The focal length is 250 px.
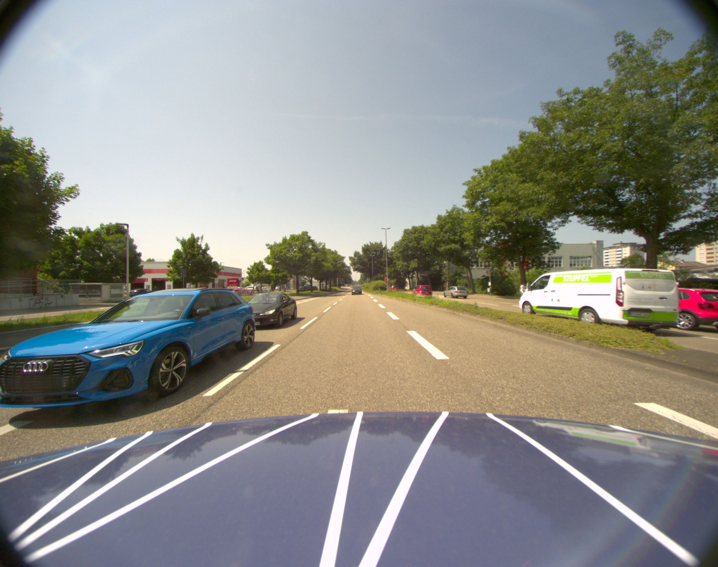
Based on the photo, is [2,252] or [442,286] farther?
[442,286]

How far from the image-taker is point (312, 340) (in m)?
7.85

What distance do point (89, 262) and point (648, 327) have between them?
45170 mm

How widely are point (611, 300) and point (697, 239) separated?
14.3m

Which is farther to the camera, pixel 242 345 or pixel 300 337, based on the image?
pixel 300 337

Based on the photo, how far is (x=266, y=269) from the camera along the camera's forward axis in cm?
5782

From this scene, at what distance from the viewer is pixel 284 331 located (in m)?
9.75

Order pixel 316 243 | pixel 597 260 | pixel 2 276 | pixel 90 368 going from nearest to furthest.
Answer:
pixel 90 368 → pixel 2 276 → pixel 316 243 → pixel 597 260

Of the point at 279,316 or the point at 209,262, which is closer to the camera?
the point at 279,316

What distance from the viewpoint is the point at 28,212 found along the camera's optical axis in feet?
29.5

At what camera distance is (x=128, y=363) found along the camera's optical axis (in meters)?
3.27

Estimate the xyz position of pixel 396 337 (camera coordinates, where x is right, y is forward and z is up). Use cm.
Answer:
(115, 800, -161)

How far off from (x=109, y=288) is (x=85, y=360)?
27578 millimetres

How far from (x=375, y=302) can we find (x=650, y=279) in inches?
702

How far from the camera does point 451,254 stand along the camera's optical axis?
40010mm

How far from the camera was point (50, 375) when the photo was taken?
285 centimetres

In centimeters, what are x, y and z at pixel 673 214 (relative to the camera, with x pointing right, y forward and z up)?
(1736, 1397, 398)

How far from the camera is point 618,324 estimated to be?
717 centimetres

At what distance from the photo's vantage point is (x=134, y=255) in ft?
100

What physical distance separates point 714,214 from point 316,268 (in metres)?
42.5

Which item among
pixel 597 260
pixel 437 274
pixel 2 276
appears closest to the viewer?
pixel 2 276

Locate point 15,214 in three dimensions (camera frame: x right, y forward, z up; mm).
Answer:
(-12123, 8871, 2518)

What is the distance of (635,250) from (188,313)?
24506 millimetres
